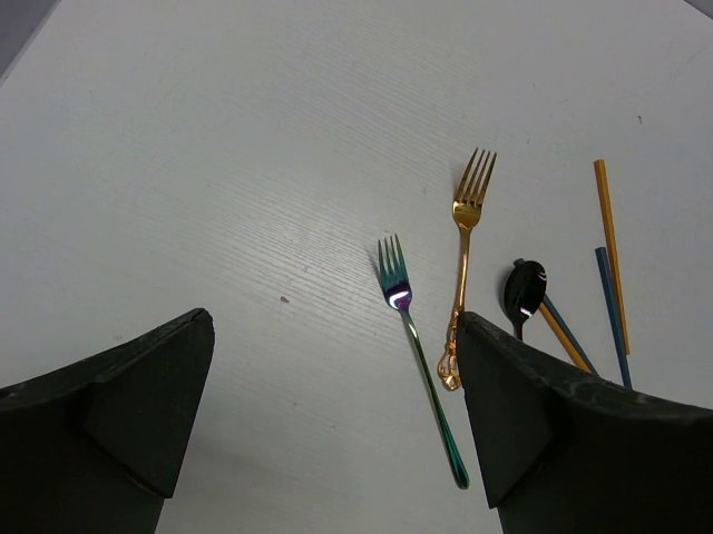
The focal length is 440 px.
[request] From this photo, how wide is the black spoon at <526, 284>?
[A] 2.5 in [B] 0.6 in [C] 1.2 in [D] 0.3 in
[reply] C
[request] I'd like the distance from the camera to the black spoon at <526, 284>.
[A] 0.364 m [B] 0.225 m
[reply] A
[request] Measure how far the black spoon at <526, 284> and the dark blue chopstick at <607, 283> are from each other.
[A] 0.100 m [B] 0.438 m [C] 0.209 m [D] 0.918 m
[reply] A
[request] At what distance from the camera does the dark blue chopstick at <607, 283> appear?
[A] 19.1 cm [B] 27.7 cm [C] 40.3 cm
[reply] C
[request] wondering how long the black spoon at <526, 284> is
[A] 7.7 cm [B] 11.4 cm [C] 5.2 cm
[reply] C
